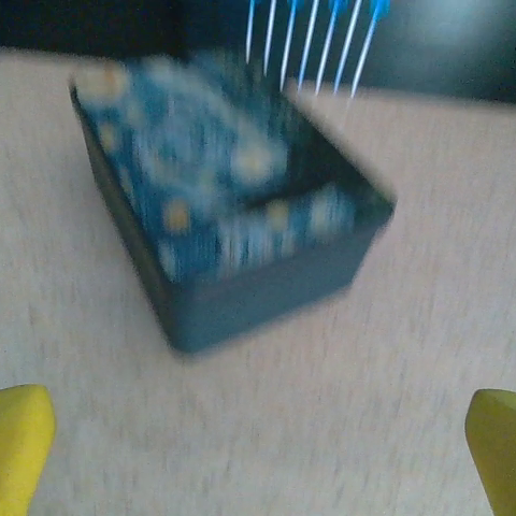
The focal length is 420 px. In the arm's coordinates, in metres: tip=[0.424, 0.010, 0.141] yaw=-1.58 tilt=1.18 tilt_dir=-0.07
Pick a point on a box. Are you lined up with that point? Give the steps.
Box: at (231, 204)
Going straight down, the gripper lands at: (221, 509)
Offset right in the image ≈ -0.007 m (measured in the arm's xy plane; from this camera angle, the point appears right of the landing spot)
Offset up in the image ≈ 0.115 m
Image right, in the arm's axes = (cos(yaw), sin(yaw)) = (cos(-1.58), sin(-1.58)) = (-0.009, -1.000)
Image up, in the arm's axes = (-sin(yaw), cos(yaw)) = (1.000, -0.009)
Move = offset right × image right + offset up × image up = -0.007 × (-0.009, -1.000) + 0.115 × (1.000, -0.009) = (0.115, 0.006) m
Goal = tip + move = (0.424, 0.010) + (0.115, 0.006) = (0.539, 0.016) m
Distance to move = √(0.115² + 0.006²) = 0.115 m
Lined up (within 0.02 m)? 0.115 ≥ 0.02, so no
